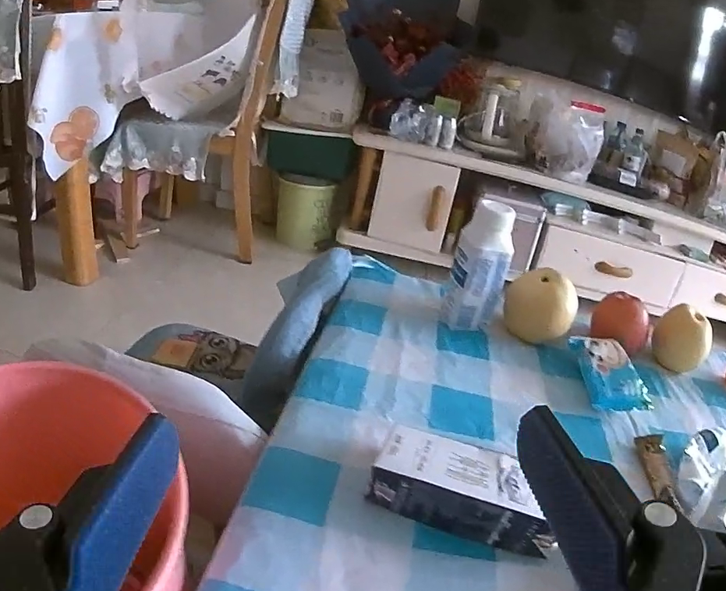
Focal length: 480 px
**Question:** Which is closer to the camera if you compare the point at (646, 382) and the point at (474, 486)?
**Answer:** The point at (474, 486)

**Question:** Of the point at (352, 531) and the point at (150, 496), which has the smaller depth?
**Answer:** The point at (150, 496)

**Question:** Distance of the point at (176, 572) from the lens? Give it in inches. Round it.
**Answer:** About 8 inches

